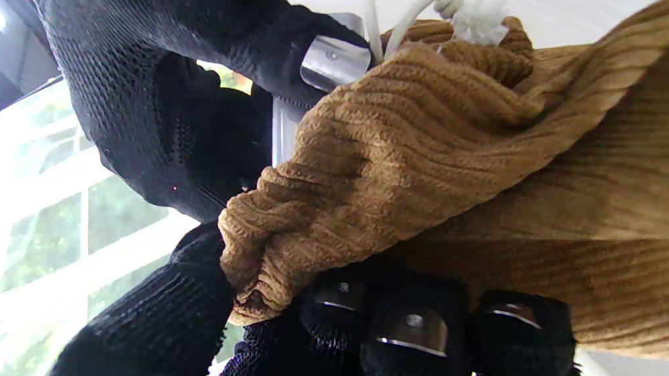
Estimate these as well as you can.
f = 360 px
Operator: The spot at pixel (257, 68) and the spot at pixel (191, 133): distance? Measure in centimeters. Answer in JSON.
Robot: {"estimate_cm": 6.0}
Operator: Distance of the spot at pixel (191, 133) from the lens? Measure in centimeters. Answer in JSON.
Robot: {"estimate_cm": 13.9}
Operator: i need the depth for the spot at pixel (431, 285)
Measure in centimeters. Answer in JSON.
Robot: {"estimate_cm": 9.9}
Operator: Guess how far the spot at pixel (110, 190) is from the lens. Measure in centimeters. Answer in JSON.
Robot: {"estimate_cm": 71.1}
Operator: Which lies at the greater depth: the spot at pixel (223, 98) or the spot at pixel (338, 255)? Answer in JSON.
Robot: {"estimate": "spot at pixel (223, 98)"}
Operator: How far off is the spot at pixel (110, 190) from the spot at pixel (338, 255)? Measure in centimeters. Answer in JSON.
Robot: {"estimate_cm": 76.3}
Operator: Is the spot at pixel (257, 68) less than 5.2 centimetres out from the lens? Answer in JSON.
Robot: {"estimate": false}
